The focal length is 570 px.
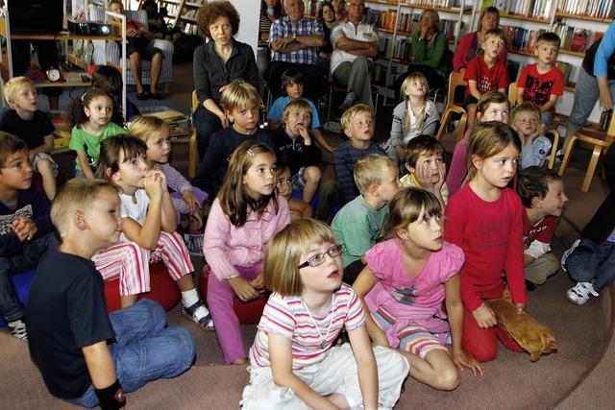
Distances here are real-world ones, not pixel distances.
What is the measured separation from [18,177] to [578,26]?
18.9 ft

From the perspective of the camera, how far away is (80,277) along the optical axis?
161 centimetres

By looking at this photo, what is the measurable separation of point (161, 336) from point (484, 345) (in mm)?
1306

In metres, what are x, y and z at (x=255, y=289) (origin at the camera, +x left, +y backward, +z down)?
(0.22, -2.38, 0.35)

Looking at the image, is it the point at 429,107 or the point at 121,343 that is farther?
the point at 429,107

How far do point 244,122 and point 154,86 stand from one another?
406 cm

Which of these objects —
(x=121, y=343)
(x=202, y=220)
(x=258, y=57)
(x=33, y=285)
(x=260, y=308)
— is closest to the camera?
(x=33, y=285)

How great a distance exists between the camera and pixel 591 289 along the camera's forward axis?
118 inches

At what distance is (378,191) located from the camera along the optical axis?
2.70 m

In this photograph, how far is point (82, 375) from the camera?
68.4 inches

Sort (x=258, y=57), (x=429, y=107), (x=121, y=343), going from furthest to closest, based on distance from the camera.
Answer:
(x=258, y=57) → (x=429, y=107) → (x=121, y=343)

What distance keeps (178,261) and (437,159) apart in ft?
4.76

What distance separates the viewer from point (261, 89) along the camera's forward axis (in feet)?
19.0

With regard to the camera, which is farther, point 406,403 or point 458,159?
point 458,159

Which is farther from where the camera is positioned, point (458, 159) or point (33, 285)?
point (458, 159)

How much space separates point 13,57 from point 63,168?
4.23 ft

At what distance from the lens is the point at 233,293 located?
244 centimetres

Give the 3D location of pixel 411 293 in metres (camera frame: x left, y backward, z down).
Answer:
(-0.42, -2.31, 0.36)

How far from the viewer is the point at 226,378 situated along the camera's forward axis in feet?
6.89

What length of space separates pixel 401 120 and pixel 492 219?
6.07 ft

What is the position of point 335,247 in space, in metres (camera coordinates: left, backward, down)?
(-0.09, -1.80, 0.13)

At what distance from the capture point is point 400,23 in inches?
300

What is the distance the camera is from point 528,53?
6434 millimetres
